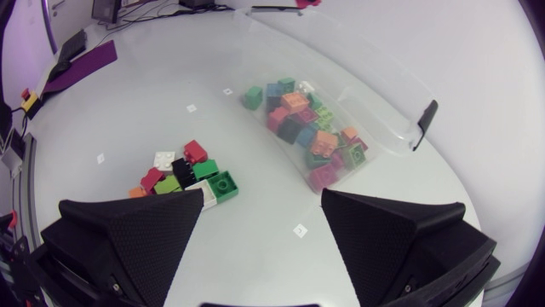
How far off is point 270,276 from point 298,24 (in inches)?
15.91

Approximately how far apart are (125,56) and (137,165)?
16.71 inches

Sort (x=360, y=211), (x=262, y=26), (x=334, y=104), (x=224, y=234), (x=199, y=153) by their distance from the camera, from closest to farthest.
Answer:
(x=360, y=211) < (x=334, y=104) < (x=262, y=26) < (x=224, y=234) < (x=199, y=153)

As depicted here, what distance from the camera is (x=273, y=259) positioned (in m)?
0.214

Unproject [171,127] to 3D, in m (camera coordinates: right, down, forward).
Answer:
(-0.163, -0.028, 0.311)

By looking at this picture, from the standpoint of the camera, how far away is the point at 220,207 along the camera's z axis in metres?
0.246

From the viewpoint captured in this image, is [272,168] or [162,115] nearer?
[272,168]

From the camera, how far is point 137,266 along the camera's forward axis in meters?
0.042

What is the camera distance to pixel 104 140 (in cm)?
27.0

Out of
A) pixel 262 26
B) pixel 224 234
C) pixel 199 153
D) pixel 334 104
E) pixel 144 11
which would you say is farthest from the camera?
pixel 144 11

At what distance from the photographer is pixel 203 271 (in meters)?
0.191

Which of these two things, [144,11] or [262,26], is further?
[144,11]

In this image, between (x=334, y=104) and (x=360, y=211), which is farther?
(x=334, y=104)

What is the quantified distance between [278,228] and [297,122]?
0.142m

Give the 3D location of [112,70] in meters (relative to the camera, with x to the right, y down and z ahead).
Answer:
(-0.432, -0.209, 0.396)

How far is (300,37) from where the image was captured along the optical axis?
0.334 meters

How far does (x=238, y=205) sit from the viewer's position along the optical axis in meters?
0.252

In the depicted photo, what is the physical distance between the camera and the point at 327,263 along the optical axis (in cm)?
21.6

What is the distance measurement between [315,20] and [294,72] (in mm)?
202

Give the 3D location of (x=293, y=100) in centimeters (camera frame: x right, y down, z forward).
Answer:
(3.5, -5.3, 23.0)

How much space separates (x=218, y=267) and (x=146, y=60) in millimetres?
523

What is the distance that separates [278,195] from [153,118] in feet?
0.858

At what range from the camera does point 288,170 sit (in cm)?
29.6
